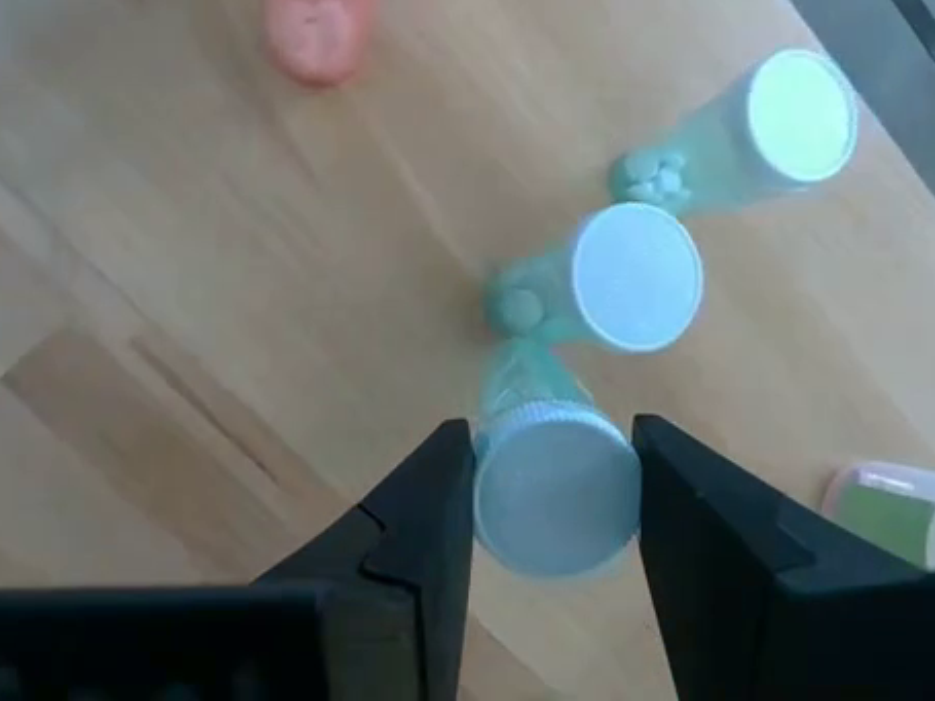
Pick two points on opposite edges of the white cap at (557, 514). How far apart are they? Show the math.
Real size ≈ 2.5 cm
Edge pixels: (557, 401), (557, 576)
Apparent size = 576 − 401 = 175 px
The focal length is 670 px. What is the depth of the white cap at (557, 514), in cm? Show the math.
Distance = focal length × real size ÷ apparent size = 670 × 2.5 ÷ 175 = 9.6 cm
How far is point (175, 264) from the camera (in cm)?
15.1
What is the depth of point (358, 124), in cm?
16.4
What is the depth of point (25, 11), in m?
0.14
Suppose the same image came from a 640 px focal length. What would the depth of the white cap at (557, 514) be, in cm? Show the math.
Distance = focal length × real size ÷ apparent size = 640 × 2.5 ÷ 175 = 9.1 cm
